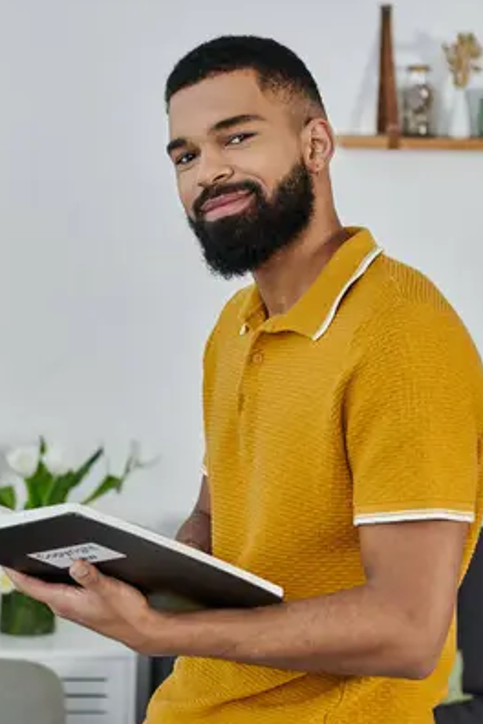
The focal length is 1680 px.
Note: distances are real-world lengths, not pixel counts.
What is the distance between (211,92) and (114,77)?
2.50 meters

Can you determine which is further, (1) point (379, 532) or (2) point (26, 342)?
(2) point (26, 342)

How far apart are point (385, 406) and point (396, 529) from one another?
105 millimetres

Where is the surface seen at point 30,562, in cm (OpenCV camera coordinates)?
(-19, 18, 148)

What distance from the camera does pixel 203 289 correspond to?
4111 millimetres

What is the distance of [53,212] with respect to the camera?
4084 mm

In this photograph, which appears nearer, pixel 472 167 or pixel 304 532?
pixel 304 532

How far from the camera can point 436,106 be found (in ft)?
13.4

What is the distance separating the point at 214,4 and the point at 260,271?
251 cm

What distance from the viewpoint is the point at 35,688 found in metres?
3.27

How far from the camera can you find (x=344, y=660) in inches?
55.9

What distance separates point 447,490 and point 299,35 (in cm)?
280

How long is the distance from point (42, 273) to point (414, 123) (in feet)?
3.18

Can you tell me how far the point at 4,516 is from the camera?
4.59 ft

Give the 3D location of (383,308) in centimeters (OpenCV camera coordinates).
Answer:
(13, -5, 149)

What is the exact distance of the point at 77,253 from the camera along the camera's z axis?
4095mm

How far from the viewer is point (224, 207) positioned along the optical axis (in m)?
1.63

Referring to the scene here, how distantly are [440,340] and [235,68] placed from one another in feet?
1.17

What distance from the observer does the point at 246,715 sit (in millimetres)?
1563

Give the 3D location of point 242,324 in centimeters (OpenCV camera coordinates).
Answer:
(0, -4, 174)

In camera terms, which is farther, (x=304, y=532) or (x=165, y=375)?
(x=165, y=375)
